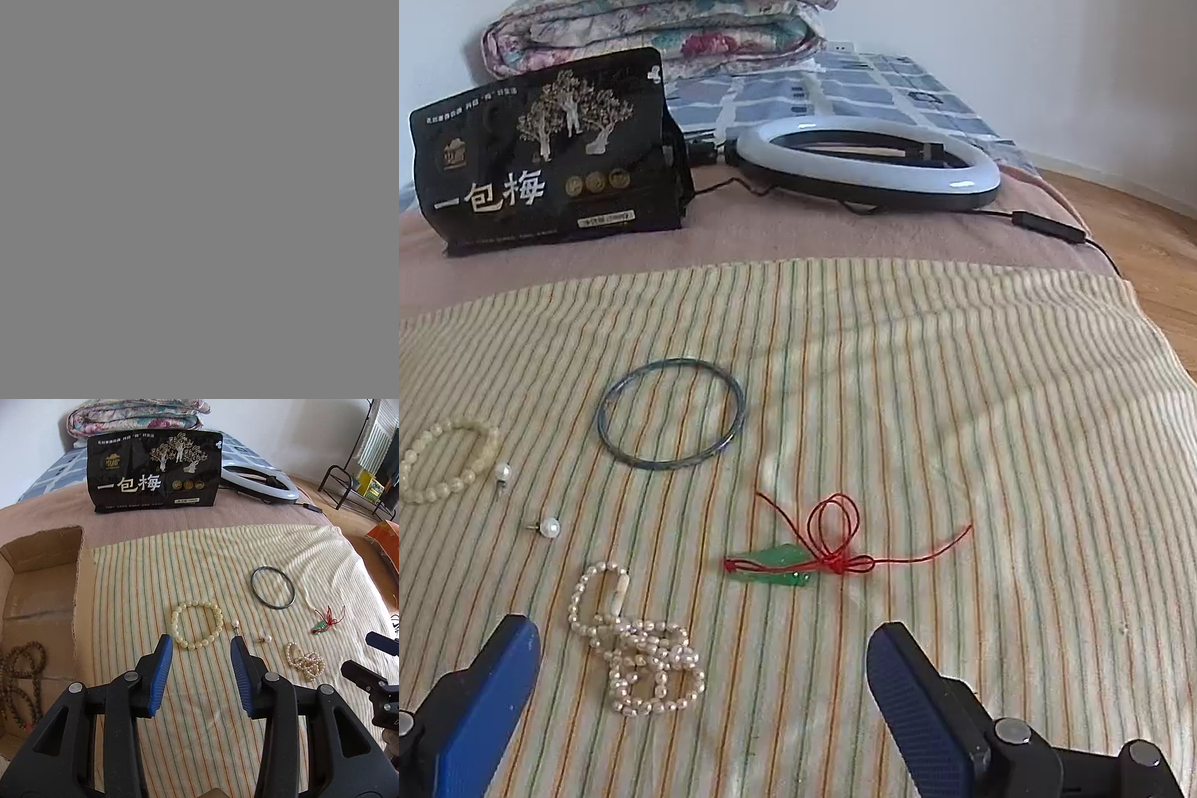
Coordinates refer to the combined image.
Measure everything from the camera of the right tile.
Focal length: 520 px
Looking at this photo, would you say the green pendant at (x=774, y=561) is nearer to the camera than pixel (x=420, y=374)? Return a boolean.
true

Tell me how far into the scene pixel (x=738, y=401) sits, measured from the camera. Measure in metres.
~0.242 metres

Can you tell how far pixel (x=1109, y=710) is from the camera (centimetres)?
~14.5 centimetres

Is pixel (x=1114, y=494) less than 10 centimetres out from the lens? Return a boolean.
false

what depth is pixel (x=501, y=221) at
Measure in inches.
~14.2 inches

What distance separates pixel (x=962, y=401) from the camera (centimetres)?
~24.7 centimetres

